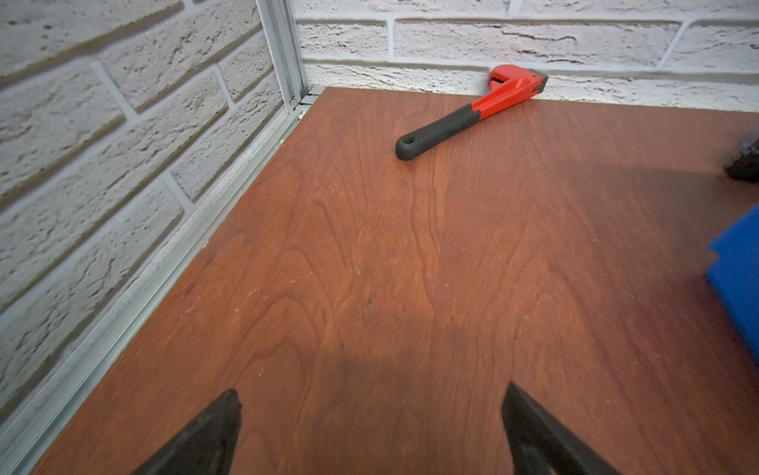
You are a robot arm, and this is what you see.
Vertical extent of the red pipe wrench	0.023 meters
